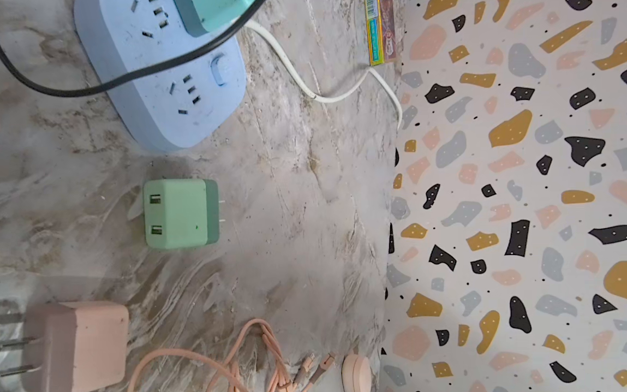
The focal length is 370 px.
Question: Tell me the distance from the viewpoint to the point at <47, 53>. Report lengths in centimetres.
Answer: 16.9

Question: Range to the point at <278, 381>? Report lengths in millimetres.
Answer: 330

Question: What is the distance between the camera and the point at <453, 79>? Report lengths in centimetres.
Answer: 72.1

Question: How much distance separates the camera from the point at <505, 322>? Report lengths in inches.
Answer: 24.7

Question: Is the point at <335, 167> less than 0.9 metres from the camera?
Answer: yes

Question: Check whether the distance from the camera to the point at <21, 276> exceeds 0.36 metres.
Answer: no

